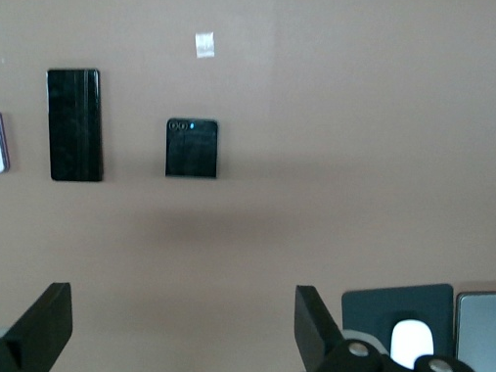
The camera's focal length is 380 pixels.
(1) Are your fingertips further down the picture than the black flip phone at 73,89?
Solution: Yes
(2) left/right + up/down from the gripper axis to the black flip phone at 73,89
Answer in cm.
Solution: Left 17.4 cm, then up 11.3 cm
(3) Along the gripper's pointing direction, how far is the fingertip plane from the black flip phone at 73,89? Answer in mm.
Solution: 362 mm
